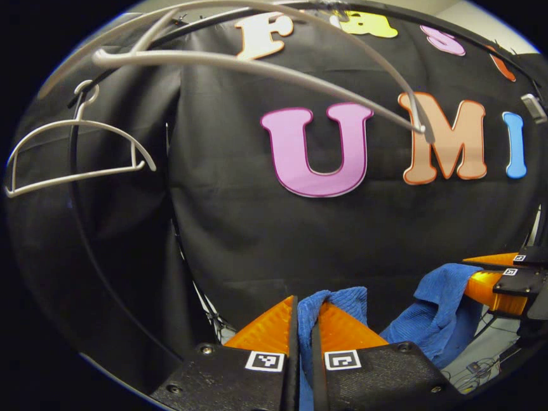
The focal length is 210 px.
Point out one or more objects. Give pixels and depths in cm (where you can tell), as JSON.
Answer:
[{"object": "thin curved black rail", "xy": [437, 25]}, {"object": "creased black cloth backdrop", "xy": [342, 241], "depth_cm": 52.5}]

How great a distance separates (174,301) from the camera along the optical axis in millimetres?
590

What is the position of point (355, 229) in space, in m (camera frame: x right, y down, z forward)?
(0.218, 0.074, 0.509)

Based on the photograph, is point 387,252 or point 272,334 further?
point 387,252

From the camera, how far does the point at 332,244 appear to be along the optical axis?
1.753ft

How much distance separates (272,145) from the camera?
53.0 cm

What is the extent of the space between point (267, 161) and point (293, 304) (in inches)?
18.62

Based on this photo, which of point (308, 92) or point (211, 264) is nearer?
point (308, 92)

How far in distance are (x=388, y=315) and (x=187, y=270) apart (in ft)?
2.50

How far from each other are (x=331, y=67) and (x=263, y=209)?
521mm

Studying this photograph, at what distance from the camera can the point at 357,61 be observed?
41.5 cm

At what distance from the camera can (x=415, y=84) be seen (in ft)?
1.20

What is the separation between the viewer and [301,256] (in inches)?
22.15

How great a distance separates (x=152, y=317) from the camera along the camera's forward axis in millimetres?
479

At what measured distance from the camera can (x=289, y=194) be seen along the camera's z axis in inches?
21.28

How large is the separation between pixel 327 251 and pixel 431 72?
709 millimetres

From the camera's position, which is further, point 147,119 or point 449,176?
point 147,119

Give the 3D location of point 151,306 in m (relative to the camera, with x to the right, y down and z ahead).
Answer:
(-0.415, 0.363, 0.494)
